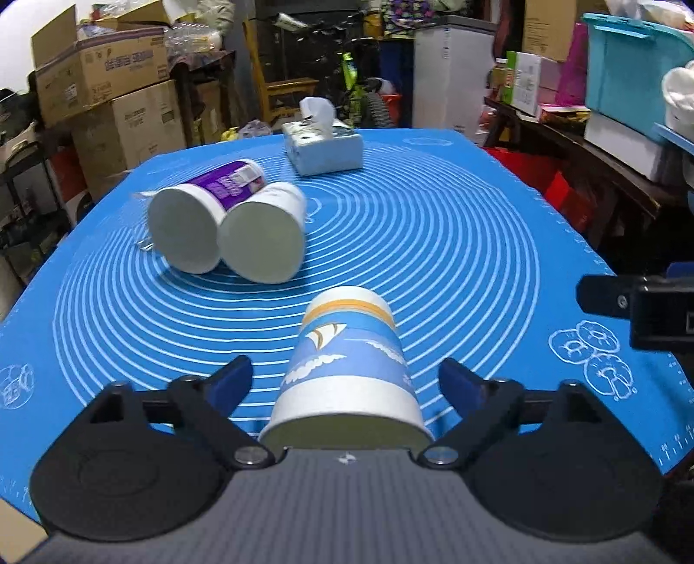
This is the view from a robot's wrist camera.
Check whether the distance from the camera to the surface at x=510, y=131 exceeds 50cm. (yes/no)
Yes.
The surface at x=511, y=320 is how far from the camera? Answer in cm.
The depth is 20.9cm.
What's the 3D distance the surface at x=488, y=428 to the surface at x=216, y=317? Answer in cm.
That's roughly 20.0cm.
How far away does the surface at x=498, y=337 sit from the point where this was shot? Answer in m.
0.197m or so.
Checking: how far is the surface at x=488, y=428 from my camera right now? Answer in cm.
Its depth is about 6.7cm.
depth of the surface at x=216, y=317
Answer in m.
Roughly 0.220m.
